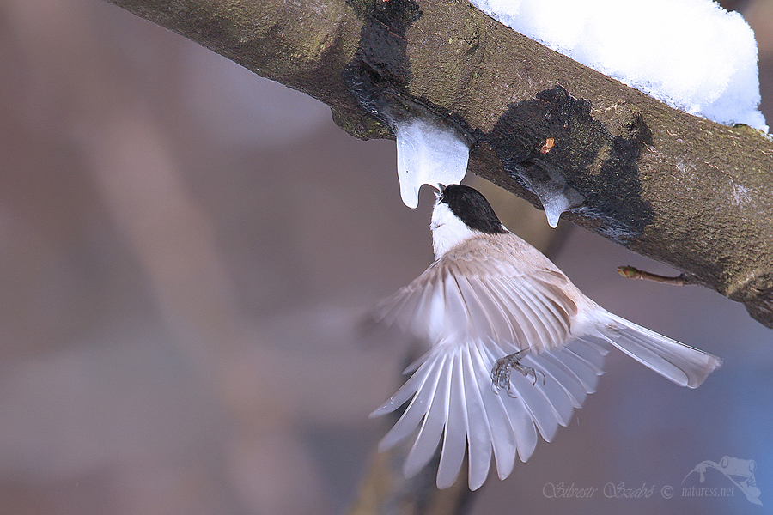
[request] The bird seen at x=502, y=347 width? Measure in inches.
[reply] 4.7
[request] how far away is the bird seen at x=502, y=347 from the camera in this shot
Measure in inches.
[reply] 12.0
